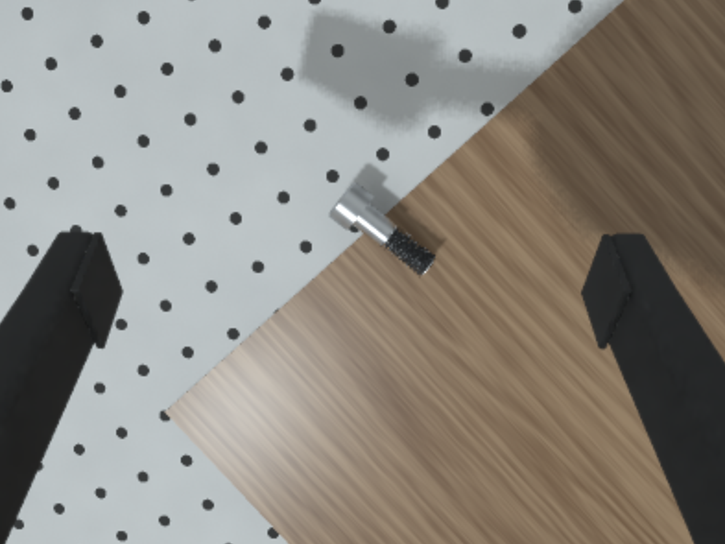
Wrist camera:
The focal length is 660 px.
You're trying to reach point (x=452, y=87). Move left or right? right
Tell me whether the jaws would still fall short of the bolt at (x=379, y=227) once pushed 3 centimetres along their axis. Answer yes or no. yes
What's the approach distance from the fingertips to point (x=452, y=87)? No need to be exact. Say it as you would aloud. ten centimetres
